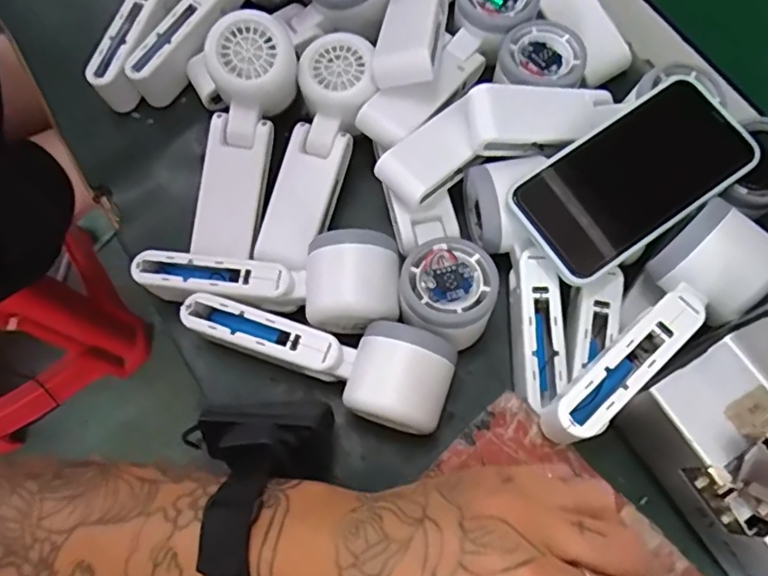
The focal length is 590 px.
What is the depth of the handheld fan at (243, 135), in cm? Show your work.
Edges: (254, 10), (238, 259)
True span ~ 16.8 cm
Apparent span = sqrt((254 - 238)**2 + (259 - 10)**2) = 250 px
Distance from the camera = focal length * true span / apparent span = 590 * 16.8 / 250 = 39.6 cm
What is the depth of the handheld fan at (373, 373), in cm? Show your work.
Edges: (182, 304), (448, 392)
True span ~ 17.4 cm
Apparent span = sqrt((448 - 182)**2 + (392 - 304)**2) = 280 px
Distance from the camera = focal length * true span / apparent span = 590 * 17.4 / 280 = 36.7 cm
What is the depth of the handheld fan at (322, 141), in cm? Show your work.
Edges: (347, 33), (290, 270)
True span ~ 16.5 cm
Apparent span = sqrt((347 - 290)**2 + (270 - 33)**2) = 244 px
Distance from the camera = focal length * true span / apparent span = 590 * 16.5 / 244 = 39.9 cm
